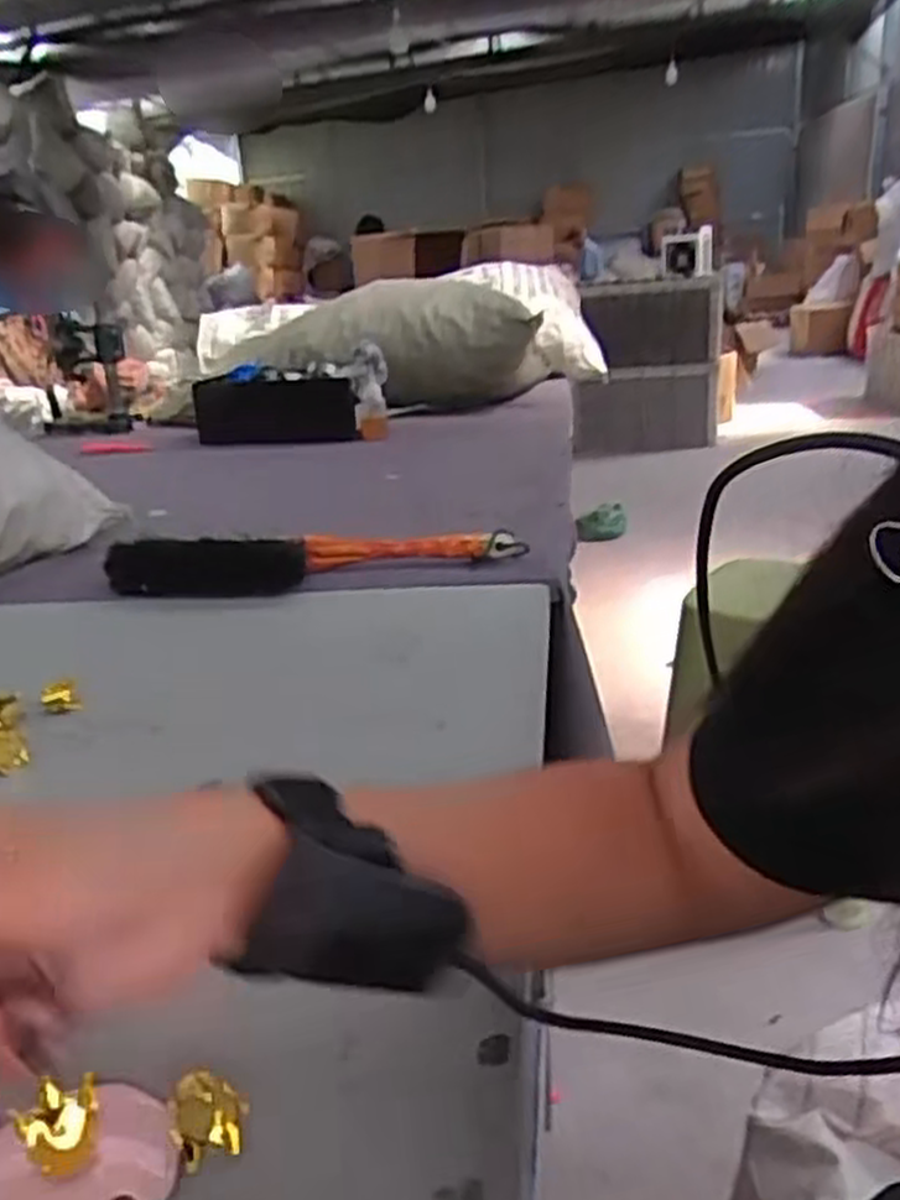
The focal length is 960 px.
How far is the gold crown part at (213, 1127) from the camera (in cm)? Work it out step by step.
Edges: (193, 1069), (193, 1173)
Actual span ≈ 4.0 cm
Apparent span = 1173 − 1069 = 104 px
Distance from the camera = focal length × actual span / apparent span = 960 × 4.0 / 104 = 36.9 cm
